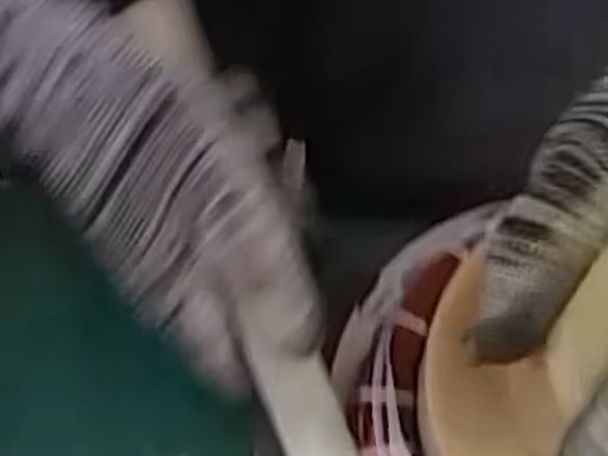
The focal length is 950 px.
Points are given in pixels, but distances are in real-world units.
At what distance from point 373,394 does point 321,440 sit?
0.021 metres

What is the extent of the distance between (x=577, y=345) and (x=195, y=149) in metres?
0.121

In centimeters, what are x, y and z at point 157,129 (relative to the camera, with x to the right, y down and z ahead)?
(-4.3, -2.8, 27.8)

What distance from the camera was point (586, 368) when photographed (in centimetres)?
22.2

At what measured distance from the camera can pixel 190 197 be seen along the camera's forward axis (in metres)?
0.277

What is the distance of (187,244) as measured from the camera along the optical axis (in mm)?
280

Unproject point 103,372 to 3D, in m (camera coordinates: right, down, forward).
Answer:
(-0.098, 0.070, 0.452)

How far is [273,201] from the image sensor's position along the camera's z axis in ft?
0.928

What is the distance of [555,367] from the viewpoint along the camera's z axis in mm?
222

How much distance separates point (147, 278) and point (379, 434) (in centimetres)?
8.5

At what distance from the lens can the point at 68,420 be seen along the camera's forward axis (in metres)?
0.443

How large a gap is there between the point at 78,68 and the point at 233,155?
0.172 feet

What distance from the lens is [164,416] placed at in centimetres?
45.0

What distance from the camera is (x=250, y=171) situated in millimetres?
282

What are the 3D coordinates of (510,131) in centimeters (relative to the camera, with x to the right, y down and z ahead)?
(9.8, -4.5, 47.6)

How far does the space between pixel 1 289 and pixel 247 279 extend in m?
0.223

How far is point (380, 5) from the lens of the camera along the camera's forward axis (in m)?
0.394
